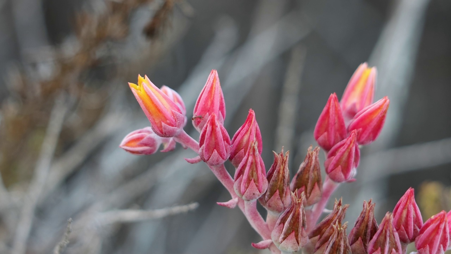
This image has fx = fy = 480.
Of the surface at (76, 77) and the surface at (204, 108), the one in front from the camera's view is the surface at (204, 108).
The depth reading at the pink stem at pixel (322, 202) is 4.0 inches.
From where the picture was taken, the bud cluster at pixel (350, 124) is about 4.1 inches away.
